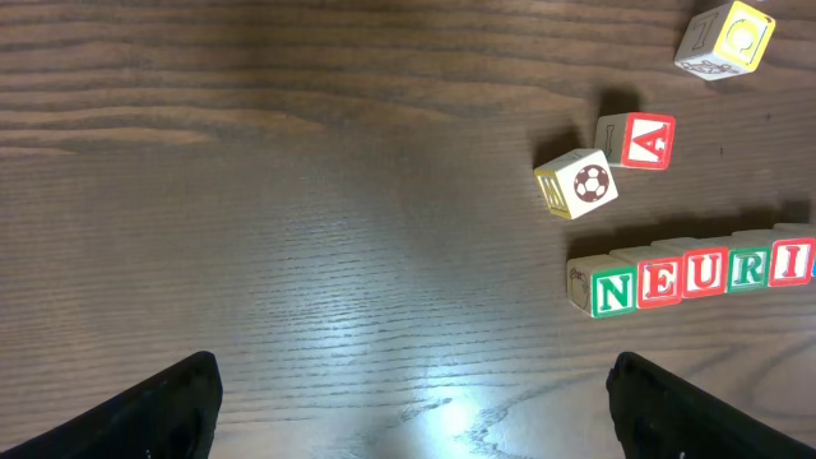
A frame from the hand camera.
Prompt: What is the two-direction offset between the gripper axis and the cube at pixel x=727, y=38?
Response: 17.6cm right, then 6.8cm up

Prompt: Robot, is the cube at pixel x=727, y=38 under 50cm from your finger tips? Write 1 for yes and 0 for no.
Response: 1

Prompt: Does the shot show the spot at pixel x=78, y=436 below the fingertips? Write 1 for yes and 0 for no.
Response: 1

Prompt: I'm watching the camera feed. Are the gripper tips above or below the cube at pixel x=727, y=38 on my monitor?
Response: below

